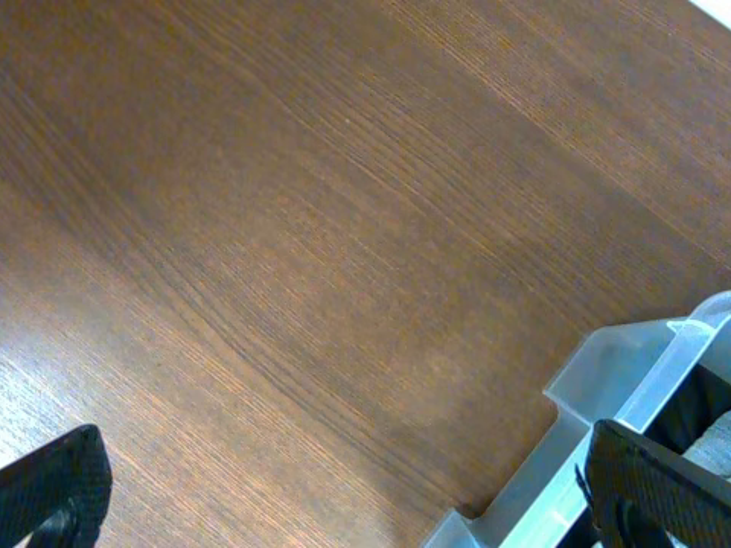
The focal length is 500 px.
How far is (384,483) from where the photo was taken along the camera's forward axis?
348mm

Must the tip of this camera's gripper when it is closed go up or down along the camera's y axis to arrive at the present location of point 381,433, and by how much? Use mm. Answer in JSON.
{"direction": "down", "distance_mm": 79}

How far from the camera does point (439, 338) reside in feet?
1.17

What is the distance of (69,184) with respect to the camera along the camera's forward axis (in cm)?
36.0

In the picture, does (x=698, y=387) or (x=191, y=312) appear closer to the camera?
(x=698, y=387)

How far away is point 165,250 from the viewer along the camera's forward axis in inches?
14.06

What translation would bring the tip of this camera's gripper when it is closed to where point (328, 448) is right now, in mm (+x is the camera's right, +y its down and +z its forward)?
(-23, 90, 254)

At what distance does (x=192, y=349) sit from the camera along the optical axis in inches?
13.87

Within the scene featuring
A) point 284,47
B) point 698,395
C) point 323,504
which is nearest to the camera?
point 698,395

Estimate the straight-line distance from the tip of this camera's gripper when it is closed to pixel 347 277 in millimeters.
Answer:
265

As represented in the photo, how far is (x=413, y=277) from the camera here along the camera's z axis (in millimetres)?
359

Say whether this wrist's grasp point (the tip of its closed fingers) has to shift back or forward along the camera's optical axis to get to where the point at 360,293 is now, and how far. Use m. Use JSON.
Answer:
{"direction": "forward", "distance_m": 0.262}

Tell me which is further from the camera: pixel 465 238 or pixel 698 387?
pixel 465 238

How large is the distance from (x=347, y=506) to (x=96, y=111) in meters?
0.34

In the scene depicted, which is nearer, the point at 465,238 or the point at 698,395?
the point at 698,395

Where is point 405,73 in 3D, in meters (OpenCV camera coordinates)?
(0.030, -0.150, 0.370)

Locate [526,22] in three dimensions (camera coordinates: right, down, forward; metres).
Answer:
(0.121, -0.190, 0.374)

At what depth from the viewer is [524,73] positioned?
37.1 cm

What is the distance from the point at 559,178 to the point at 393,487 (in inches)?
9.96

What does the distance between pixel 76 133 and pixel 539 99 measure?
0.35 metres

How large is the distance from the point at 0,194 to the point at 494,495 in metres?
0.42

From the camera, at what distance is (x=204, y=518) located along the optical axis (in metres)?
0.34

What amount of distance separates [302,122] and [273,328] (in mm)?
153

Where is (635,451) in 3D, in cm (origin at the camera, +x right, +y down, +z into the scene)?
(4.4, 2.9, 8.1)

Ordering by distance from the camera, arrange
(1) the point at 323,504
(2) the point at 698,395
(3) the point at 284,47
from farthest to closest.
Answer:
(3) the point at 284,47, (1) the point at 323,504, (2) the point at 698,395

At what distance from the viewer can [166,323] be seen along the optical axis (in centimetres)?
35.3

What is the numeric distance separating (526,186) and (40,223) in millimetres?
359
